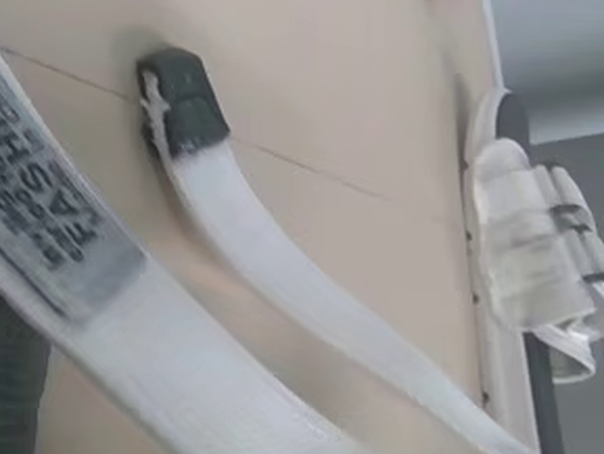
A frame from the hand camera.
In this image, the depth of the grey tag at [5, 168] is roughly 8 cm.
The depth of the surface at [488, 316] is 42 cm.
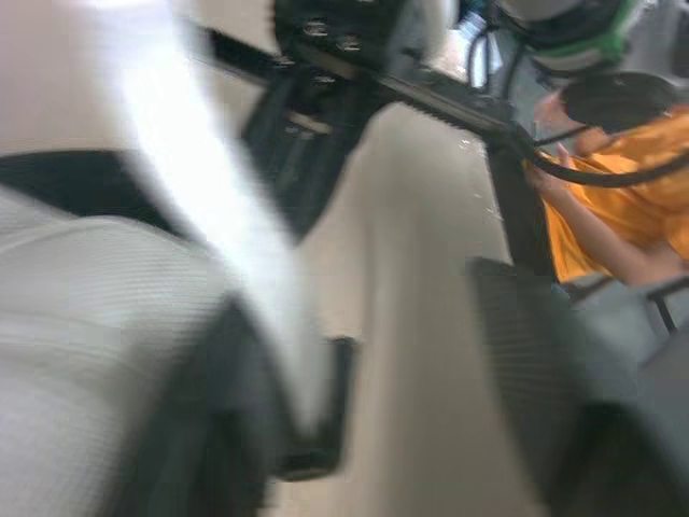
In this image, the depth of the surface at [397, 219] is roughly 23 cm.
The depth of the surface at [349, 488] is 15 cm.
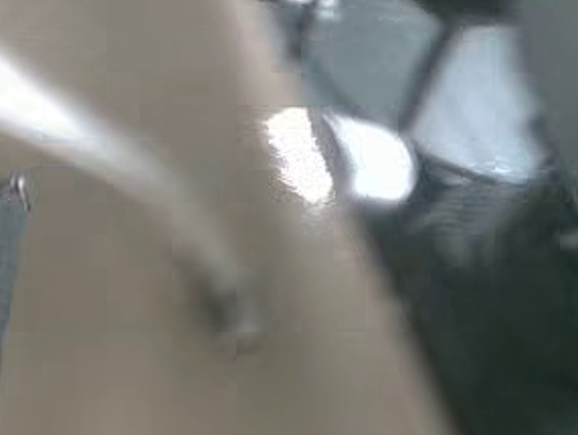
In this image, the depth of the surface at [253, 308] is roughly 17 cm.
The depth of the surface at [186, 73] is 22 cm.
